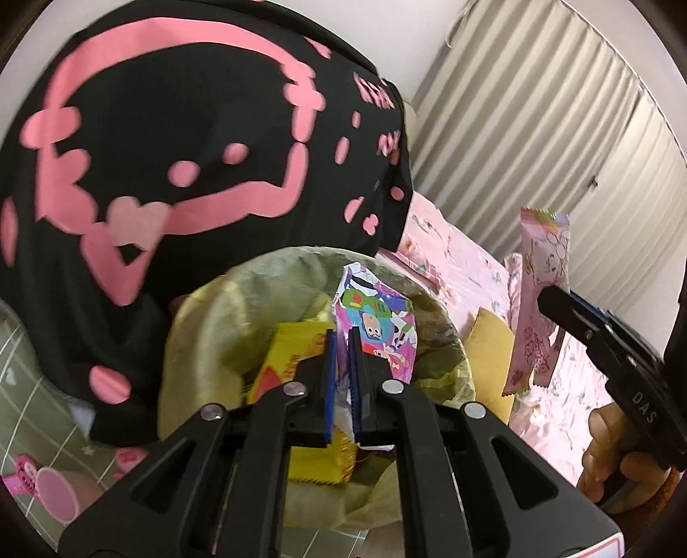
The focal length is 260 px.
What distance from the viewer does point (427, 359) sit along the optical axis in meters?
0.233

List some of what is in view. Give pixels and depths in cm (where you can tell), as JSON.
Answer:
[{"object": "yellow packet", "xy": [293, 357]}, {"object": "bin", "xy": [205, 344], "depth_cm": 13.1}, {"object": "colourful cartoon wrapper", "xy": [378, 326], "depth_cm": 15.2}]

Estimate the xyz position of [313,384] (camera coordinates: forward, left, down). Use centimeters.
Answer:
(8.2, 0.9, 3.6)

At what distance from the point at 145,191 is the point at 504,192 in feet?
6.484

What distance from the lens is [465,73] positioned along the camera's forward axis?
3.894 ft

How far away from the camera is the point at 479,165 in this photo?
150.9cm

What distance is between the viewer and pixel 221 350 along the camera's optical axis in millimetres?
149

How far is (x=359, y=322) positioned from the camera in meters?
0.146

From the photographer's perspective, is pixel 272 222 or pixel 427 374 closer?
pixel 427 374

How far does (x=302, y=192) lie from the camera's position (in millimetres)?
284

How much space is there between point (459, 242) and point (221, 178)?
140.3 centimetres

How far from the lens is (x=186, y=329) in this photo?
0.156 metres

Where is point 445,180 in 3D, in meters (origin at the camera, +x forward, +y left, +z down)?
(1.673, -0.748, -0.669)

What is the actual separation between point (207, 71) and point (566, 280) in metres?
0.275

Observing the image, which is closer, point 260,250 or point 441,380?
point 441,380

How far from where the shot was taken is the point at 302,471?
113 mm

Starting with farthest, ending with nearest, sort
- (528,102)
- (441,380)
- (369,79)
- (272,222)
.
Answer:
(528,102) > (369,79) > (272,222) > (441,380)

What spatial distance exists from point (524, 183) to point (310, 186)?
1.820m
